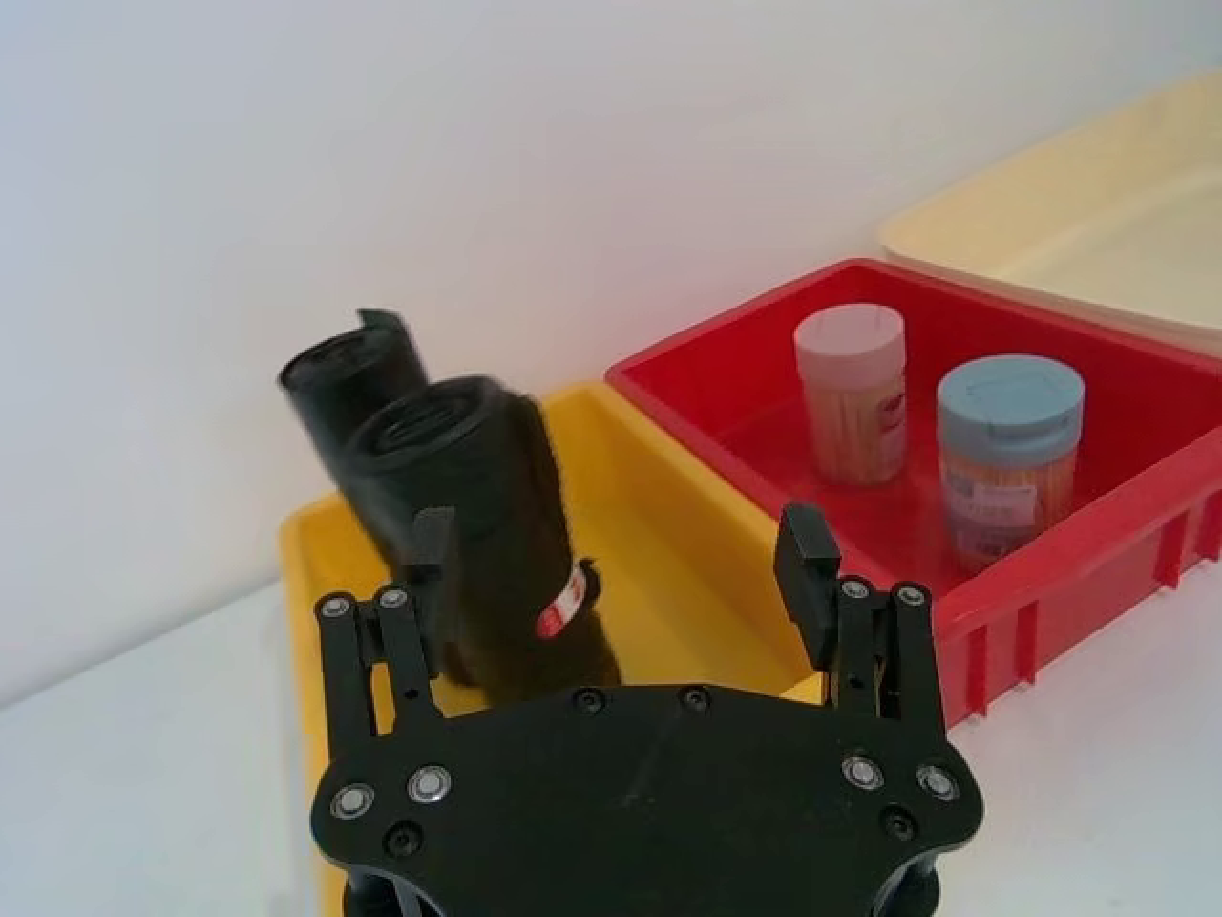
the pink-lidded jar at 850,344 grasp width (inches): 1.8
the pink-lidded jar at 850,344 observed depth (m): 0.343
